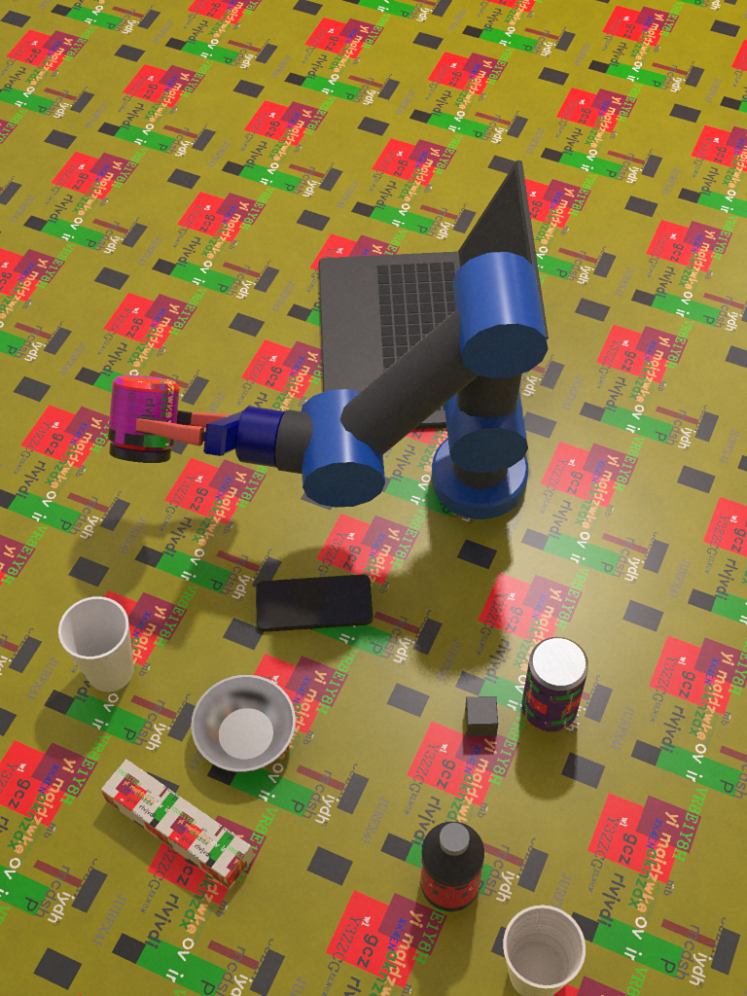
Distance between the box located at (x=178, y=824) and the phone located at (x=313, y=603) please

0.33 meters.

Work out how far the spot at (x=102, y=17) is from the camera's viewpoint.

2.35 meters.

Along the viewing direction, how far away is the box located at (x=178, y=824)?

1.55 meters.

how about the cup located at (x=98, y=636), is it farther than 1 meter from the camera

Yes.

Depth reading at the spot at (x=389, y=415)?

1.58 meters.

How far from the camera would you say the phone located at (x=313, y=603) is?

1.73 meters.

